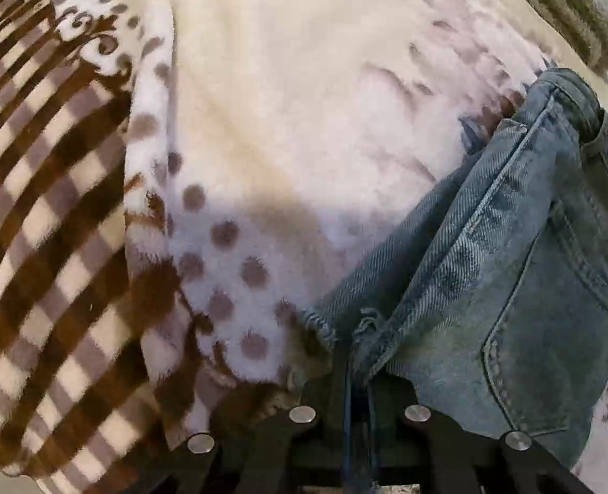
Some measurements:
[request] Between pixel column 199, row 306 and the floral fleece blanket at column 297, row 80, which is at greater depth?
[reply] the floral fleece blanket at column 297, row 80
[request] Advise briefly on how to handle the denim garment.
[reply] Grip a fabric fold and lift gently
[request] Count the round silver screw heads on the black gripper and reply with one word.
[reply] Four
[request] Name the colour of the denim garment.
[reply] Faded blue
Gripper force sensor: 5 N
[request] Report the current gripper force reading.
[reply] The gripper force sensor reads 5 N.
